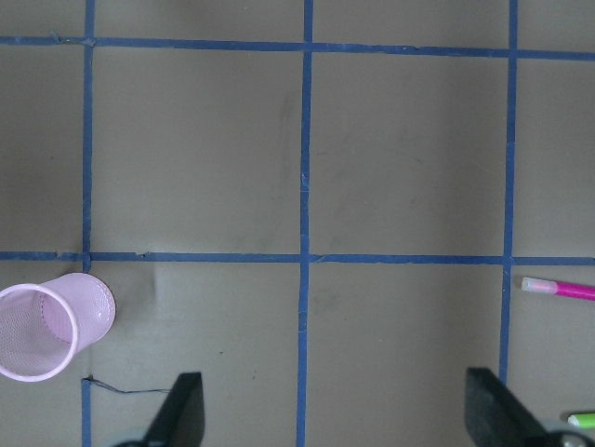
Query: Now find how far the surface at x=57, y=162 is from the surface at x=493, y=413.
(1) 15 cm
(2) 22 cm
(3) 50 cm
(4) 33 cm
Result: (3) 50 cm
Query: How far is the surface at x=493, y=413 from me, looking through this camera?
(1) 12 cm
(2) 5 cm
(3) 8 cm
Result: (1) 12 cm
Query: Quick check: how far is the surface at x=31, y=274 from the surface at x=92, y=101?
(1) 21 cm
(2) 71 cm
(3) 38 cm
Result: (1) 21 cm
